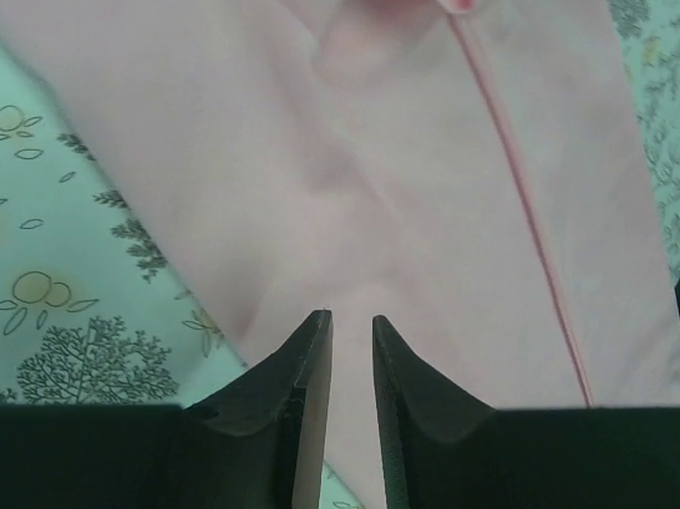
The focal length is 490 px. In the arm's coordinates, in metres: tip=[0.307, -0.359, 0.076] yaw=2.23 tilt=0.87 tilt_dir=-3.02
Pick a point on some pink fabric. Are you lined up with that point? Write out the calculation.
Pink fabric: at (325, 141)
Going straight down, the gripper lands at: (276, 289)
Error right in the picture ≈ 0.021 m
Error up in the picture ≈ 0.060 m
Picture right, in the arm's axes = (cos(yaw), sin(yaw)) = (cos(2.23), sin(2.23)) = (-0.612, 0.790)
Picture up, in the arm's axes = (-sin(yaw), cos(yaw)) = (-0.790, -0.612)
Move = error right × picture right + error up × picture up = 0.021 × (-0.612, 0.790) + 0.060 × (-0.790, -0.612) = (-0.060, -0.020) m
Target = tip + move = (0.307, -0.359) + (-0.060, -0.020) = (0.247, -0.379) m
Distance to move = √((-0.060)² + (-0.020)²) = 0.063 m
Lined up (within 0.02 m)? 0.063 ≥ 0.02, so no
